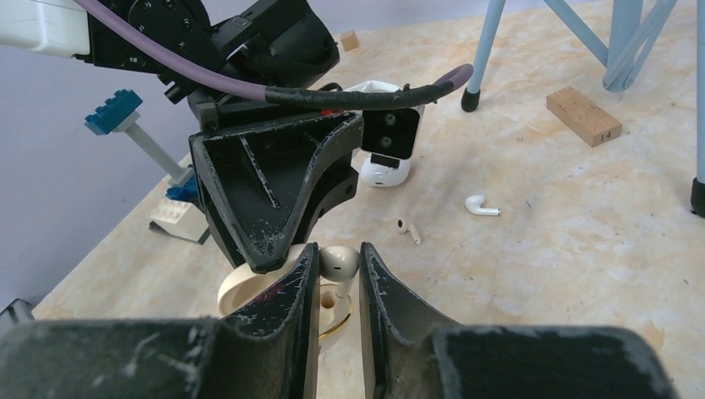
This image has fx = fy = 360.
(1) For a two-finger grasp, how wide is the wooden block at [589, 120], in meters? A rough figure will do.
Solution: 0.03 meters
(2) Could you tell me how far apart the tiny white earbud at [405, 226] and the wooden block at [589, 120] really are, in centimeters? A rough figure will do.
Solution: 19 centimeters
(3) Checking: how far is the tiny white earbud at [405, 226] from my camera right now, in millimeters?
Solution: 334 millimeters
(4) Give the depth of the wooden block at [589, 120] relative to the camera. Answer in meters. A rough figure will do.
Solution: 0.32 meters
